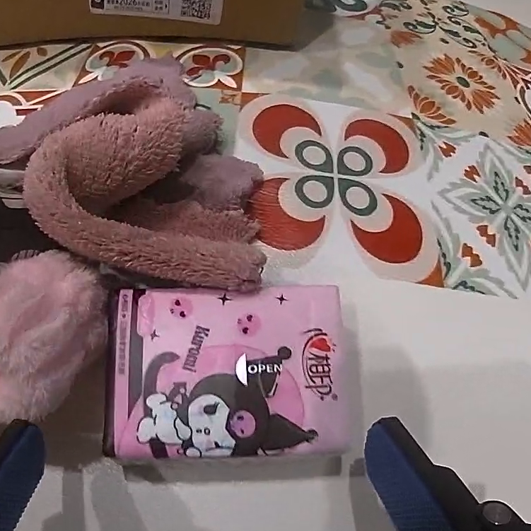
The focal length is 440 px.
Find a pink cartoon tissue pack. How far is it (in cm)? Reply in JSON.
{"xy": [206, 372], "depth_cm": 11.9}
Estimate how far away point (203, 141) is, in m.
0.166
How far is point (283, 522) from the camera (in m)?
0.127
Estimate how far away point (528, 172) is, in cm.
18.2
